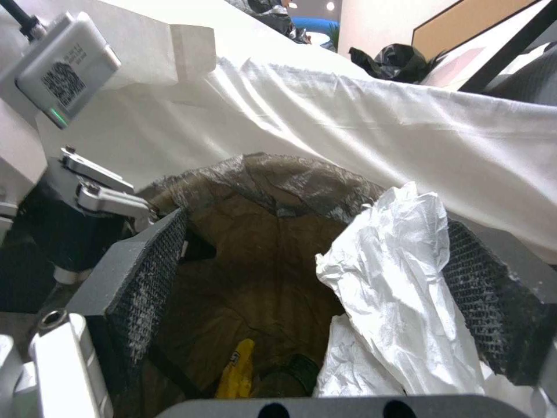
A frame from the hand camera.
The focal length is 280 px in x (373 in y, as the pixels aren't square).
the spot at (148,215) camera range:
0.191m
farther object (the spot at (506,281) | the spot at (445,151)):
the spot at (445,151)
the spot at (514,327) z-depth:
0.076m
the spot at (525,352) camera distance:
0.073m
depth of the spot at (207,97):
0.409m
